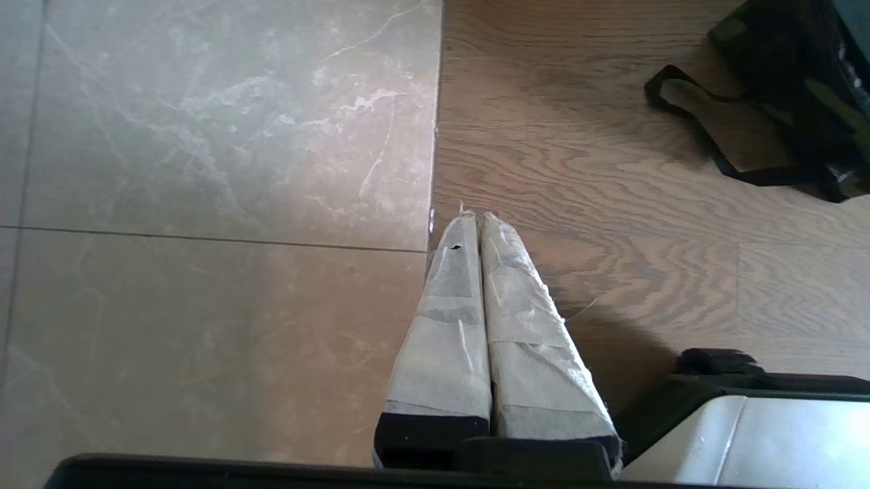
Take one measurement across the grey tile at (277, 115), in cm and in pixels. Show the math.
Real span ≈ 59.9 cm
Edges: (38, 100), (434, 125)
Span in pixels = √((434 − 38)² + (125 − 100)²) = 397 px
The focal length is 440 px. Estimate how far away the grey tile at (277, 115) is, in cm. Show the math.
Distance = focal length × real span ÷ span in pixels = 440 × 59.9 ÷ 397 = 66.4 cm
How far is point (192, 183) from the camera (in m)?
0.641
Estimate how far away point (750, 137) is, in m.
0.627
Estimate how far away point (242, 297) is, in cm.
62.7
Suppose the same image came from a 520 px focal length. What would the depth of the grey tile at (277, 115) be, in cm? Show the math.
Distance = focal length × real span ÷ span in pixels = 520 × 59.9 ÷ 397 = 78.5 cm
